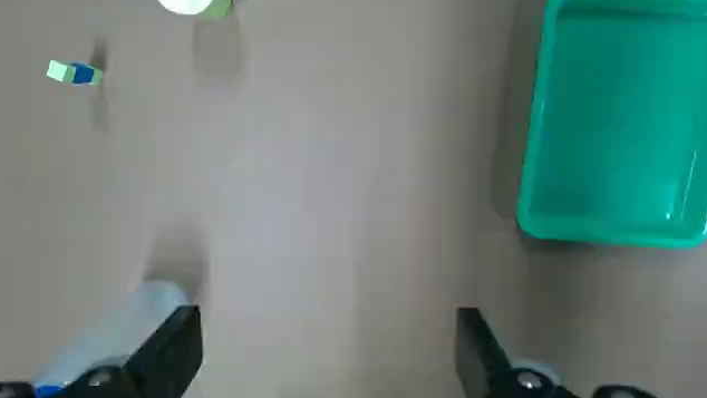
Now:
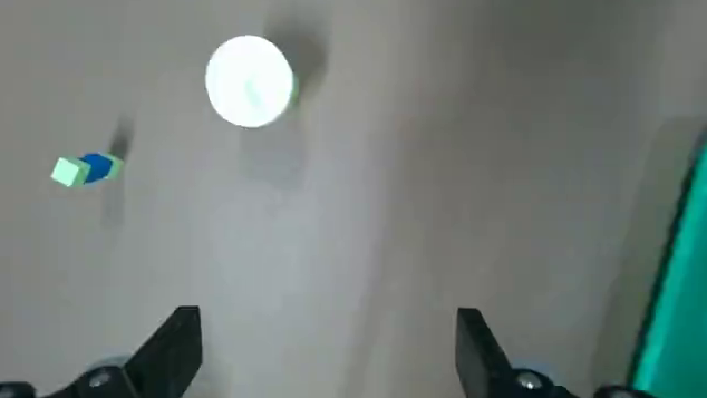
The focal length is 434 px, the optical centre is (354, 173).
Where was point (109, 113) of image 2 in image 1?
[86, 32]
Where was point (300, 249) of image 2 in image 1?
[249, 124]
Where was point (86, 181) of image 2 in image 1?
[74, 80]
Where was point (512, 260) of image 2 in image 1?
[416, 113]
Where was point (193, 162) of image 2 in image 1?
[157, 64]
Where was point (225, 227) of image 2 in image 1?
[189, 114]
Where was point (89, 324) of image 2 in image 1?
[93, 208]
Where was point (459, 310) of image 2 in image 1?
on the gripper
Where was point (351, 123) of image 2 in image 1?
[276, 17]
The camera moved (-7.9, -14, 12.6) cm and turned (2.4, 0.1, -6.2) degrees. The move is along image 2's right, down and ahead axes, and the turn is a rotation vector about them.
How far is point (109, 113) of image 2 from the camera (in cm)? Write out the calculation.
In image 1: (86, 32)
Lens distortion: small
With the camera's turn undone = (86, 32) rotated by (-2.4, -0.1, 6.2) degrees = (104, 24)
Parallax in y = 24 - 113 = -89 px
Pixels from centre = 24 - 173 = -149 px
Depth = (focal length * move down - pixels from centre * move ahead) / parallax = (434 * (-14) - (-149) * 12.6) / (-89) = (-6076 - (-1877.4)) / (-89) = -4198.6 / (-89) = 47.2 cm
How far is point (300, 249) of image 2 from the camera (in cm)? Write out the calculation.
In image 1: (249, 124)
Lens distortion: small
With the camera's turn undone = (249, 124) rotated by (-2.4, -0.1, 6.2) degrees = (254, 131)
Parallax in y = 131 - 249 = -118 px
Pixels from centre = 131 - 173 = -42 px
Depth = (focal length * move down - pixels from centre * move ahead) / parallax = (434 * (-14) - (-42) * 12.6) / (-118) = (-6076 - (-529.2)) / (-118) = -5546.8 / (-118) = 47.0 cm
